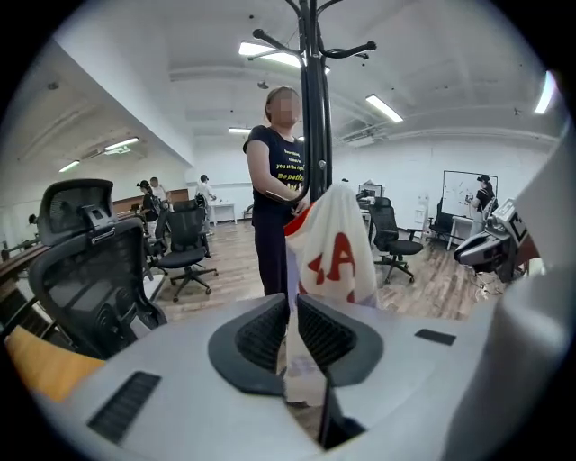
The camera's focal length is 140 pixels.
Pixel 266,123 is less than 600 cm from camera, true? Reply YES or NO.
YES
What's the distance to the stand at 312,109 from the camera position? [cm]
Approximately 20.2 cm
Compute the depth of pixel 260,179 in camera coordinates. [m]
Approximately 0.569 m
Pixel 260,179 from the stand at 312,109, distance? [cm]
Approximately 40.3 cm
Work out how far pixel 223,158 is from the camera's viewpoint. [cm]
Approximately 405.6 cm
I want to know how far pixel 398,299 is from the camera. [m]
Approximately 1.136 m
